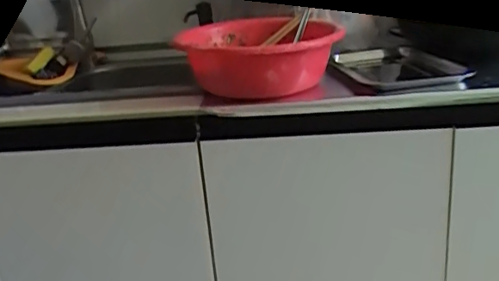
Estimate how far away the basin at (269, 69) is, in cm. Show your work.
Edges: (173, 38), (342, 38)
True size ~ 30.2 cm
Size in the image = 342 - 173 = 169 px
Focal length ~ 520 px
Depth = focal length * true size / size in the image = 520 * 30.2 / 169 = 92.9 cm
